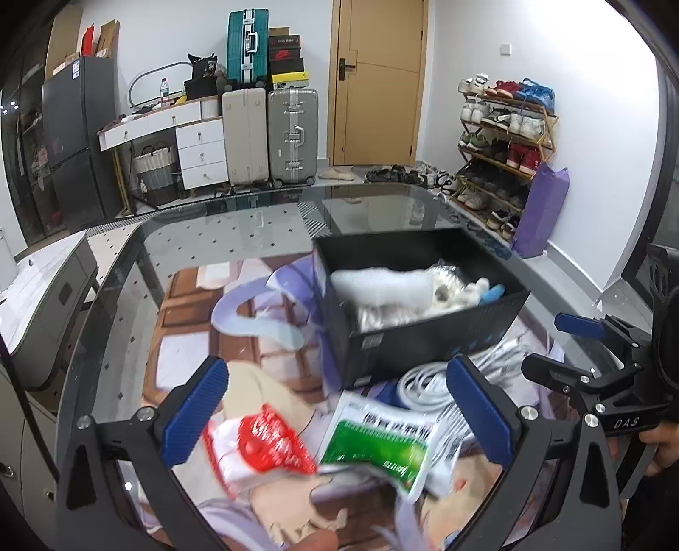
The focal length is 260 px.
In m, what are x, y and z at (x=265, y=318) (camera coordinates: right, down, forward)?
(-0.074, 0.037, 0.255)

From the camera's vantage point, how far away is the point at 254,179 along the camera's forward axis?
171.8 cm

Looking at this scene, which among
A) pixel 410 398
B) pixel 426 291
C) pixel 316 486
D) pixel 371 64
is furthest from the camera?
pixel 371 64

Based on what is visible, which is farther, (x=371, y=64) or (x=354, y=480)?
(x=371, y=64)

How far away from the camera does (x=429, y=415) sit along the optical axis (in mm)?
167

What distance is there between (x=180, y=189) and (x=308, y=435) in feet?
6.607

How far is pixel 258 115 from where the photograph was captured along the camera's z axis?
1424 mm

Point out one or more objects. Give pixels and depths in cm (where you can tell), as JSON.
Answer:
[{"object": "small plush toy", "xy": [473, 293], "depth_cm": 22.2}, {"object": "green-and-white packet", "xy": [378, 441], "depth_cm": 15.2}, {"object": "glass table", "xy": [127, 271]}, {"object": "red-and-white packet", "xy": [263, 449], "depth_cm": 13.5}]

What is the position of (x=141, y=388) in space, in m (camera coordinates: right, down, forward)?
(-0.191, 0.103, 0.184)

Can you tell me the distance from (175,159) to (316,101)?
3.569ft

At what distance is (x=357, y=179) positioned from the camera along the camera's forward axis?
1.963m

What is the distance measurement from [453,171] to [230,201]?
2.108 m

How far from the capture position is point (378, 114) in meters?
2.068

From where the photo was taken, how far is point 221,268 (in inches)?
12.49

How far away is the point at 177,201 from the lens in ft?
5.354

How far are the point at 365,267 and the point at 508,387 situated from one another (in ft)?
0.629

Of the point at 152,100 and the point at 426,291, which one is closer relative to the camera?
the point at 426,291

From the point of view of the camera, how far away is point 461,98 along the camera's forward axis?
1.620 metres
